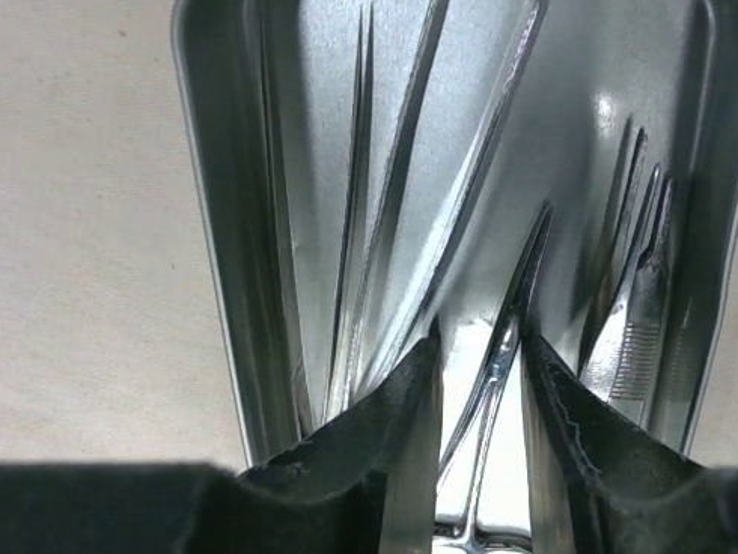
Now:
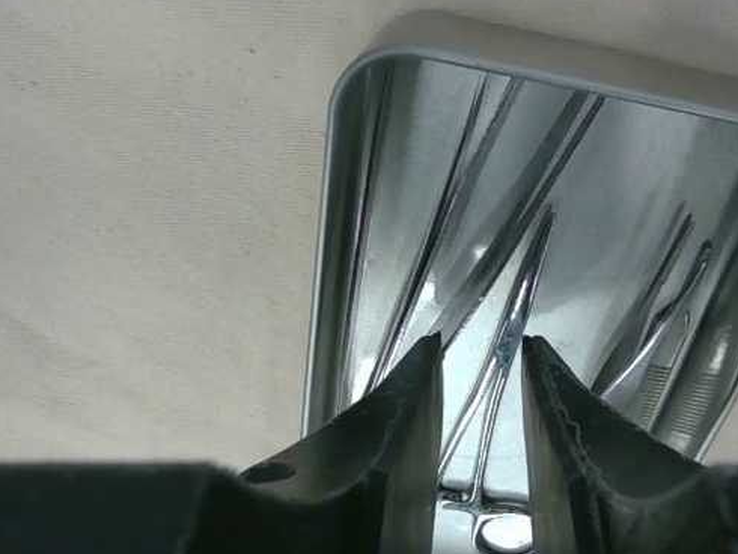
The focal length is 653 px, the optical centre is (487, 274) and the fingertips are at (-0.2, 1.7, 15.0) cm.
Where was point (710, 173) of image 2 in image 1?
[649, 78]
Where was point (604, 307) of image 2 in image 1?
[568, 258]
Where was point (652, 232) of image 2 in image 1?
[603, 157]
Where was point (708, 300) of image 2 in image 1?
[680, 236]
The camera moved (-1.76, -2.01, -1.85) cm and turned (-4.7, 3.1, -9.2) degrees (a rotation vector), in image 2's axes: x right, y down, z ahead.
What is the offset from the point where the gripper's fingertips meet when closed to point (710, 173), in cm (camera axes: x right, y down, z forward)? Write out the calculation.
Match in image 1: (649, 78)
Lens distortion: small
With the camera's turn undone = (649, 78) rotated by (4.7, -3.1, 9.2) degrees = (650, 48)
Disparity in y = 48 - 173 = -125 px
Pixels from centre = 48 - 274 = -226 px
Depth = (focal length * move down - pixels from centre * move ahead) / disparity = (653 * (-2.01) - (-226) * (-1.85)) / (-125) = (-1312.53 - 418.1) / (-125) = -1730.63 / (-125) = 13.8 cm
Right of the camera = (x - centre x) * depth / focal length = (710 - 487) * 13.8 / 653 = 4.7 cm
Down from the camera = (y - centre y) * depth / focal length = (173 - 274) * 13.8 / 653 = -2.1 cm
From the fingertips = (right, down, depth) - fingertips = (4.7, -2.1, 13.8) - (-0.2, 1.7, 15.0) = (4.9, -3.8, -1.2) cm
Between the fingers? no
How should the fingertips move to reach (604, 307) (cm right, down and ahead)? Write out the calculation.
Match in image 1: (568, 258)
Lens distortion: small
With the camera's turn undone = (568, 258) rotated by (4.7, -3.1, 9.2) degrees = (539, 215)
Disparity in y = 215 - 307 = -92 px
Pixels from centre = 215 - 274 = -59 px
Depth = (focal length * move down - pixels from centre * move ahead) / disparity = (653 * (-2.01) - (-59) * (-1.85)) / (-92) = (-1312.53 - 109.15) / (-92) = -1421.68 / (-92) = 15.5 cm
Right of the camera = (x - centre x) * depth / focal length = (604 - 487) * 15.5 / 653 = 2.8 cm
Down from the camera = (y - centre y) * depth / focal length = (307 - 274) * 15.5 / 653 = 0.8 cm
From the fingertips = (right, down, depth) - fingertips = (2.8, 0.8, 15.5) - (-0.2, 1.7, 15.0) = (3.0, -0.9, 0.5) cm
Between the fingers? maybe
